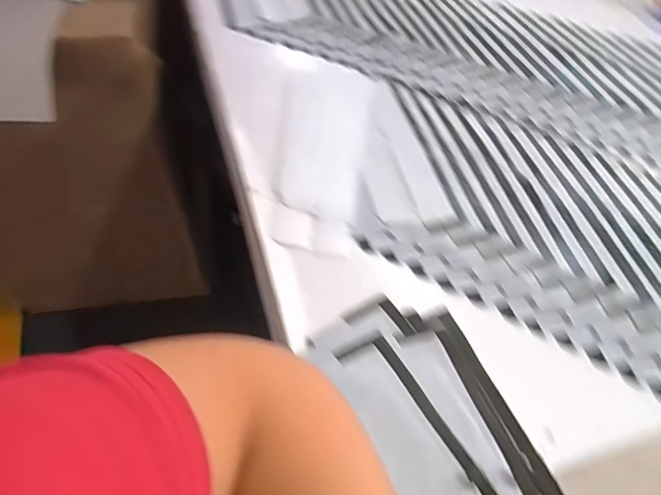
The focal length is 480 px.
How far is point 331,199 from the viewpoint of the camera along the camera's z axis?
458 millimetres

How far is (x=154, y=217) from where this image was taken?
1043mm

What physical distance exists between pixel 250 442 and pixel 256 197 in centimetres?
30.0

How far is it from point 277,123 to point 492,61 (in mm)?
293

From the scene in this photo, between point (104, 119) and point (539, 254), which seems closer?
point (539, 254)

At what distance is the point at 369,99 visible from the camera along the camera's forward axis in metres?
0.549

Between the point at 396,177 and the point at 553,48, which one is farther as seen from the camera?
the point at 553,48

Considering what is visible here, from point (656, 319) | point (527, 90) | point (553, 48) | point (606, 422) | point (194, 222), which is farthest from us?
point (194, 222)

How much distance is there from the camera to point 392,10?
2.156 feet

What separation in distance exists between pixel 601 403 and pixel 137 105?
784 mm

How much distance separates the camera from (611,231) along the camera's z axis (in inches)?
17.57

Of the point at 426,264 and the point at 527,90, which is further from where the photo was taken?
the point at 527,90

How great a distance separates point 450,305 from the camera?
0.399 m

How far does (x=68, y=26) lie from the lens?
677 millimetres

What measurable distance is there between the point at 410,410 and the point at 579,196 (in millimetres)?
292

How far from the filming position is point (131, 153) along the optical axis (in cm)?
90.3

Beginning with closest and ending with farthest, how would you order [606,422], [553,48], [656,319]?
1. [606,422]
2. [656,319]
3. [553,48]

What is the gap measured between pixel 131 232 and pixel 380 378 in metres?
0.868

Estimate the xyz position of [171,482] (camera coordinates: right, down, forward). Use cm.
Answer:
(-5.5, 8.1, 16.4)

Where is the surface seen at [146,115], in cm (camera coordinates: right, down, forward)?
(-32.3, -23.1, 83.6)

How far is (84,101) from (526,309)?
0.727 meters

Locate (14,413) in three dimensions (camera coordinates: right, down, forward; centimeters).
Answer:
(-9.8, 5.1, 14.7)

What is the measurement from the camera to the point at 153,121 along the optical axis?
2.790 ft
